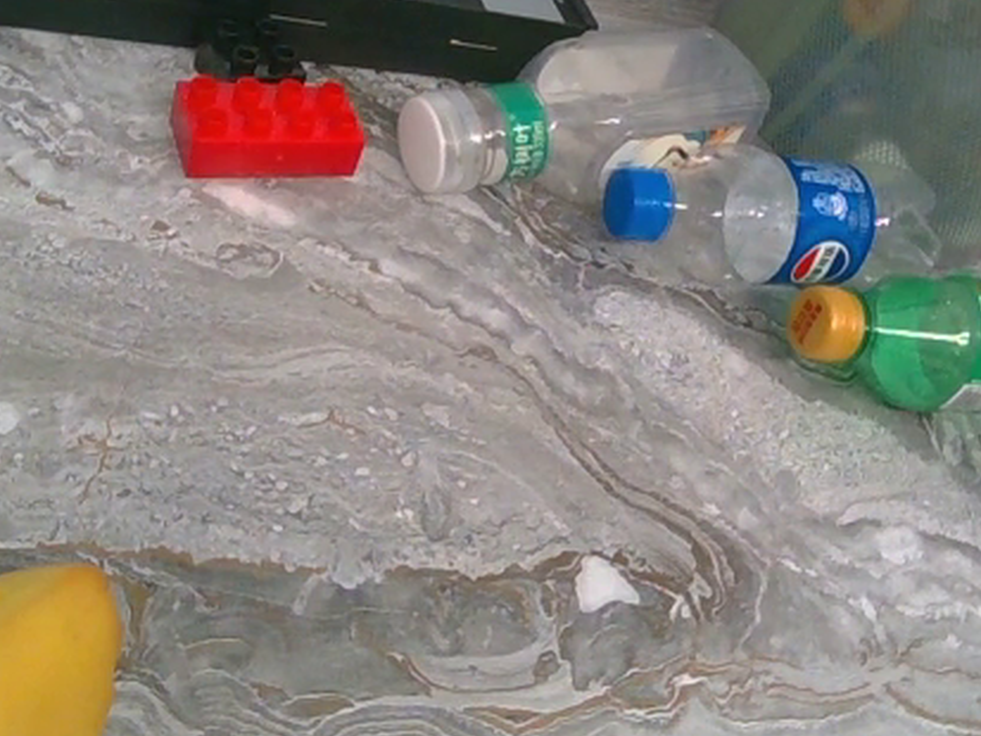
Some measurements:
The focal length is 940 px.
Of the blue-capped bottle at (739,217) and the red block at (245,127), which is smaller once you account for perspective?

The red block

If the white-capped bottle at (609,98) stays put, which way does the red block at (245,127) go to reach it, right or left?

Right

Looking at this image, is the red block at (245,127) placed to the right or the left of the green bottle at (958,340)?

Left

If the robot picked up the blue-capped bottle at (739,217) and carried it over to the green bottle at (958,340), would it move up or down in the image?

Down

